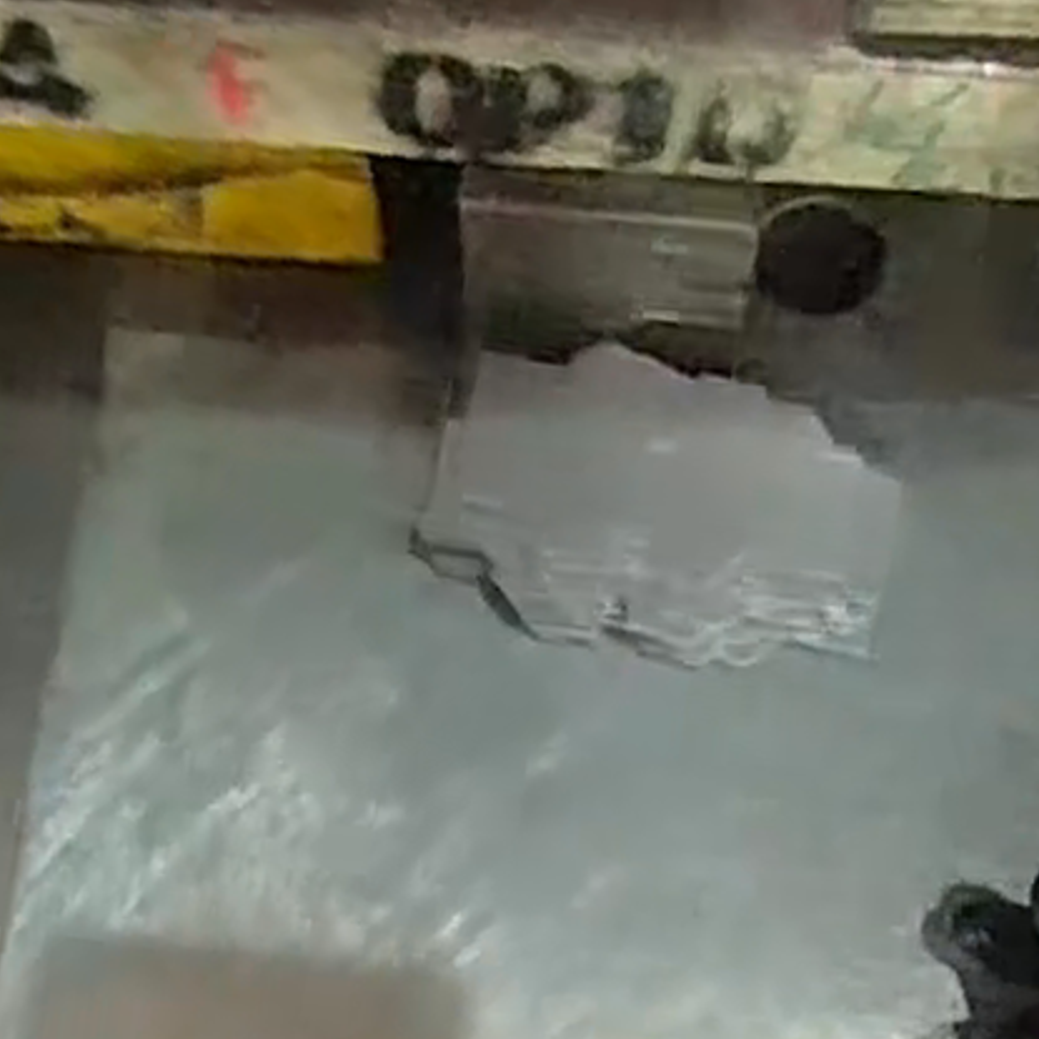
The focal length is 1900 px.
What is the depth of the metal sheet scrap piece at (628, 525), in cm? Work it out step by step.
Edges: (434, 453), (885, 584)
Real span: about 12.7 cm
Span in the image = sqrt((885 - 434)^2 + (584 - 453)^2) = 470 px
Distance = focal length * real span / span in the image = 1900 * 12.7 / 470 = 51.3 cm
